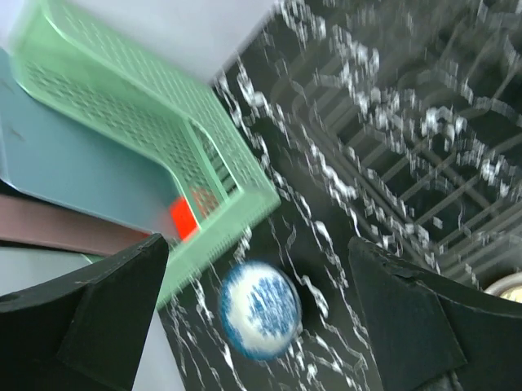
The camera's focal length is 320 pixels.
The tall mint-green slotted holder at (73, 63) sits 40 cm from the gripper's fingertips.
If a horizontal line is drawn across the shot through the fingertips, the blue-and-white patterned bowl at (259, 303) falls below it.
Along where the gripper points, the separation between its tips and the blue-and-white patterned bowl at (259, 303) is 9 cm.
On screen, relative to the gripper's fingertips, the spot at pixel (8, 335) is lower.
